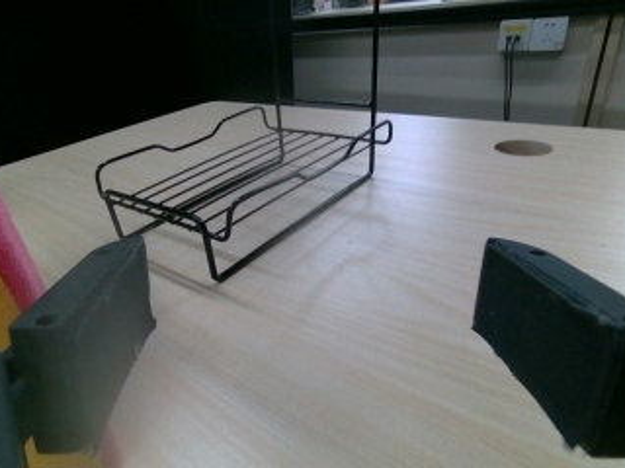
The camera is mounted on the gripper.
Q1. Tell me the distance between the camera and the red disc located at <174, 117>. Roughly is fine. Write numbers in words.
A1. No red disc in view.

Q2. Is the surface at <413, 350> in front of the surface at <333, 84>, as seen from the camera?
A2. Yes.

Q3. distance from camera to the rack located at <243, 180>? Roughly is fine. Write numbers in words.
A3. Three hundred ninety-nine millimetres.

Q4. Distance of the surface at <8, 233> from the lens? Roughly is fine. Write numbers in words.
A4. One hundred ten millimetres.

